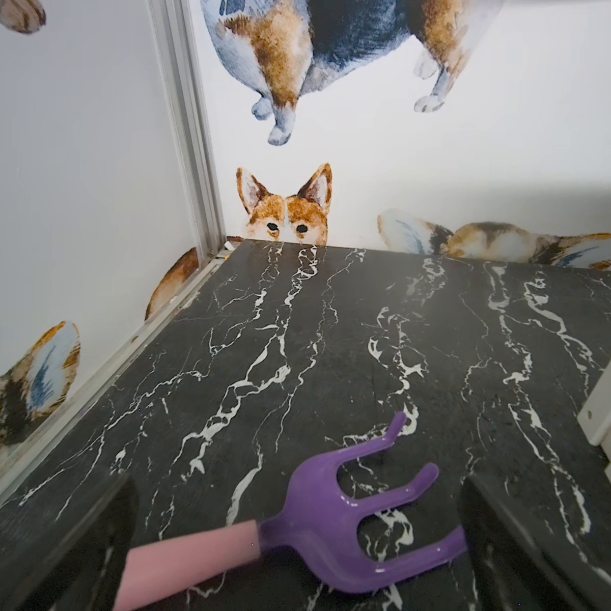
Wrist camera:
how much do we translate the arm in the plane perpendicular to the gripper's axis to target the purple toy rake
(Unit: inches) 0.3 right, 3.9 down
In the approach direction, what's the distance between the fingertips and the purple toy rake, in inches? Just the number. 2.0
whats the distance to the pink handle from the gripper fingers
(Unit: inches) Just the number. 4.9
